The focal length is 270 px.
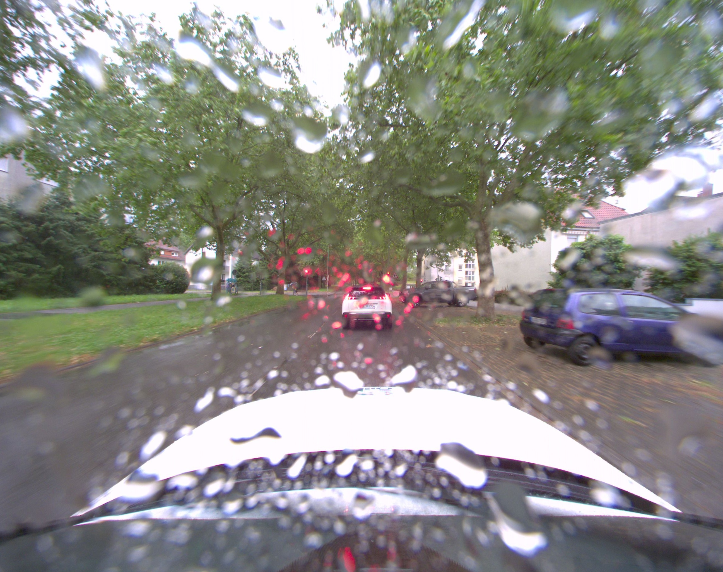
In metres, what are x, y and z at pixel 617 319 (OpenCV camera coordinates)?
(4.71, 0.65, 5.06)

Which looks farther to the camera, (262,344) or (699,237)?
(699,237)

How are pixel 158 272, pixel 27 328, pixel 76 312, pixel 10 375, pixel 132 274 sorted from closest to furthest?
pixel 10 375
pixel 27 328
pixel 76 312
pixel 132 274
pixel 158 272

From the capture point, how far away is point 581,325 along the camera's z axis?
16.6 feet

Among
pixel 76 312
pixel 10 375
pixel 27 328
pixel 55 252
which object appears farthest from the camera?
pixel 55 252

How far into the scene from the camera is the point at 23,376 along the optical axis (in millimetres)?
4396

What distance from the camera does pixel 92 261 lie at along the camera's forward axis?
24163mm

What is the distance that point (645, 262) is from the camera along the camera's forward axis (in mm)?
14746

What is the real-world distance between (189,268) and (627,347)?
210ft

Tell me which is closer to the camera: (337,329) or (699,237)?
(337,329)

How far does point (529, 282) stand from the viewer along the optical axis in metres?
28.0

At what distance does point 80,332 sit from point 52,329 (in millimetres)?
785

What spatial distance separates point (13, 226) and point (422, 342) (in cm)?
3021

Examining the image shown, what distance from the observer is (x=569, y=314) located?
513 centimetres

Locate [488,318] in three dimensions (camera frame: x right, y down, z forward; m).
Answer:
(4.60, 1.27, 10.23)

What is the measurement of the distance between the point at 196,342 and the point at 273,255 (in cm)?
5797

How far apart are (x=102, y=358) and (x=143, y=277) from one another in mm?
30374

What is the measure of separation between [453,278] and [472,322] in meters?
48.3

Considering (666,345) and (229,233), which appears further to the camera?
(229,233)

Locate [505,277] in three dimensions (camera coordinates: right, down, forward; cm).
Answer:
(1640, -80, 3185)

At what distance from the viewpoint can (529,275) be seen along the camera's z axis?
2803 centimetres

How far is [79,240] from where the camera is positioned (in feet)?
77.9

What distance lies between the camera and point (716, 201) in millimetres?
14132
